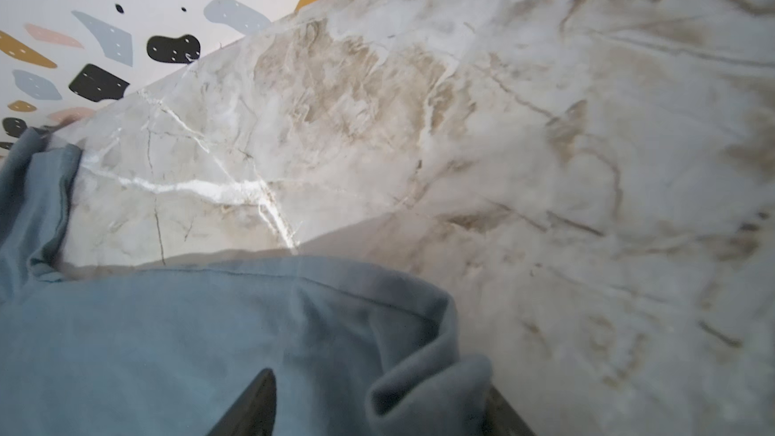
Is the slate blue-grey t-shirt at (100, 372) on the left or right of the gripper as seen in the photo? Left, no doubt.
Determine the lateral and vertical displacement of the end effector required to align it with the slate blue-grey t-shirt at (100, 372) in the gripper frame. Shift 151 millimeters to the left and 64 millimeters down.
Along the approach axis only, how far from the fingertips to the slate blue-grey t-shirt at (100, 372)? Approximately 53 millimeters.
